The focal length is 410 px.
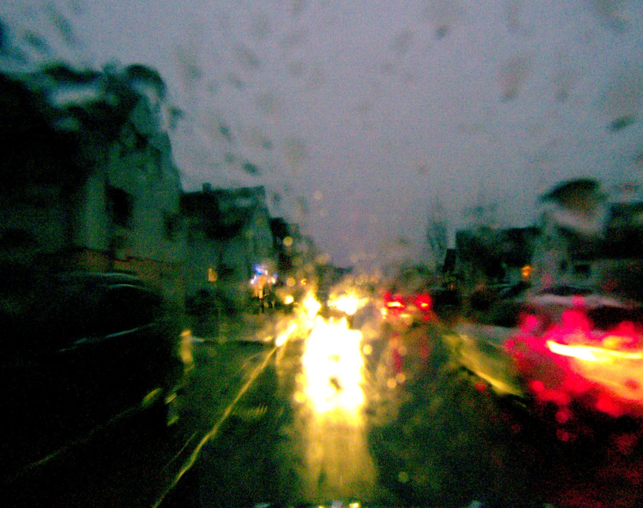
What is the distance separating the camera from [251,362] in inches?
382

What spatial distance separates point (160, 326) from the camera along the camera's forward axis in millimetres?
4964

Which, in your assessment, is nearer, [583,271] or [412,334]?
[412,334]

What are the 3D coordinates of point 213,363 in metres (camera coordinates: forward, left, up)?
(9.50, 2.51, -2.58)

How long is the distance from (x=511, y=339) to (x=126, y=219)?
13659 millimetres

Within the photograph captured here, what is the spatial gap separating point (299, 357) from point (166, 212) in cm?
1021

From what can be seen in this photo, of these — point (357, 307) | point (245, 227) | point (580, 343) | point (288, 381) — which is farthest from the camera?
point (245, 227)

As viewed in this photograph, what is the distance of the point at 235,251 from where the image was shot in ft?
107

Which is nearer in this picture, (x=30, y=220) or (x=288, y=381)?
(x=288, y=381)

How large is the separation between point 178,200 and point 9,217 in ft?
24.0

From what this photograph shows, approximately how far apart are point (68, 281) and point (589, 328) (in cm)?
1267

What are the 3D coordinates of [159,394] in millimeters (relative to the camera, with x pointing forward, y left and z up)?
(4333, 1727, -1515)

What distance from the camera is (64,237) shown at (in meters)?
12.4

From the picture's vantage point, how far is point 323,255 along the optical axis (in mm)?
60146

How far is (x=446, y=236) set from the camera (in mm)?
24262

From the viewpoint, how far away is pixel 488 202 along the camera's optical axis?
17.3 meters

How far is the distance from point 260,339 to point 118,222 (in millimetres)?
6792

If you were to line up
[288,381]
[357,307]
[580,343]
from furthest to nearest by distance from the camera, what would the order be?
1. [357,307]
2. [288,381]
3. [580,343]

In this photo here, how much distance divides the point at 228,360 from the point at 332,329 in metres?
9.76

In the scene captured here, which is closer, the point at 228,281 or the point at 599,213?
the point at 228,281

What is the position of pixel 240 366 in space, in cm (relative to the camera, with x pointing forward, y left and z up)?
(915, 182, -258)

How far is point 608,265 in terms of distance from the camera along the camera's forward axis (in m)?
33.0

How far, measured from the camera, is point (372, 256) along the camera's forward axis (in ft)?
227
